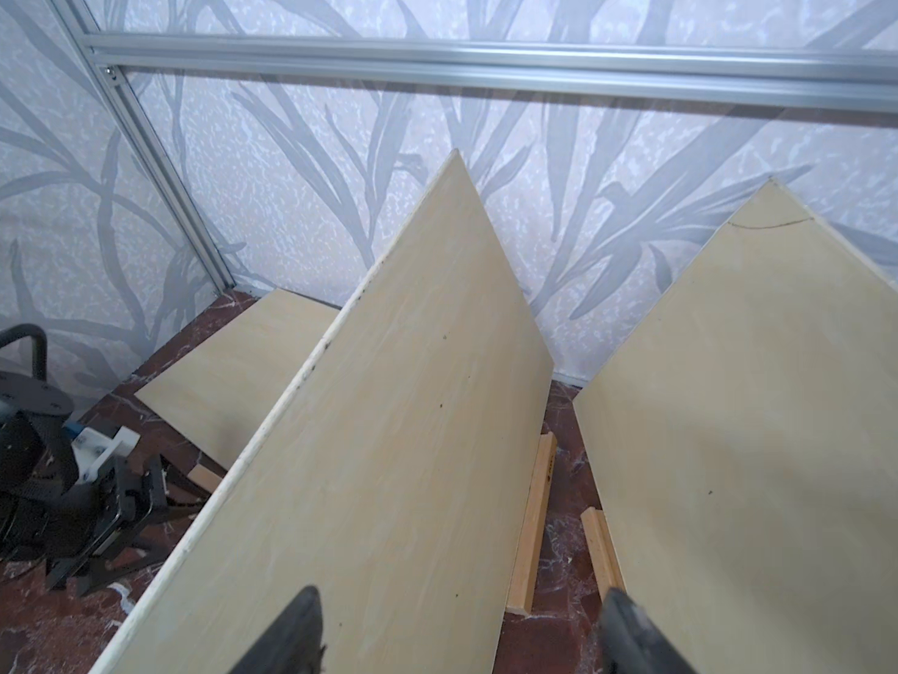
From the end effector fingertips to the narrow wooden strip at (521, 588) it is 38.0 centimetres.
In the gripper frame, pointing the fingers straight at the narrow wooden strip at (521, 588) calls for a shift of 6.5 centimetres to the right and 29.7 centimetres down.
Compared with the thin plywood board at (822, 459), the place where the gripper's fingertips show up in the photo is lower.
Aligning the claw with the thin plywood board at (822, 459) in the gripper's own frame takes 23.5 centimetres to the right and 7.9 centimetres down.
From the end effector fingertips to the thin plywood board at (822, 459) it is 29.1 centimetres.
